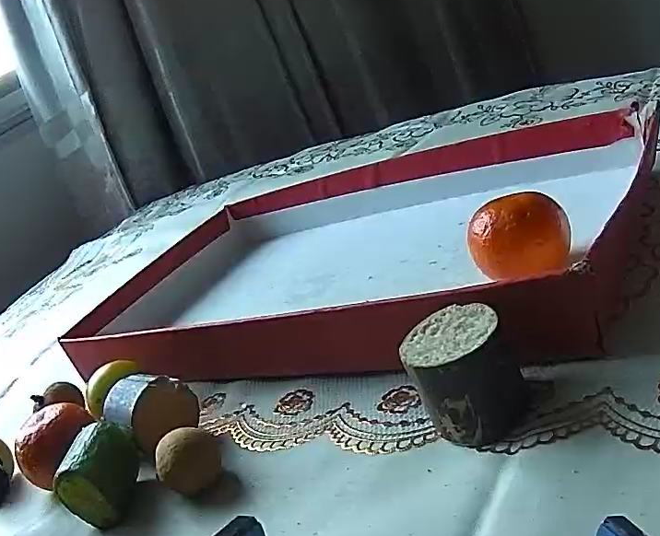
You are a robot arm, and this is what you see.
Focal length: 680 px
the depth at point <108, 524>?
25.4cm
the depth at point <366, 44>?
114.7cm
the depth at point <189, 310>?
45.0cm
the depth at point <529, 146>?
39.0cm
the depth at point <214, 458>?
25.2cm
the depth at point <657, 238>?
28.5cm
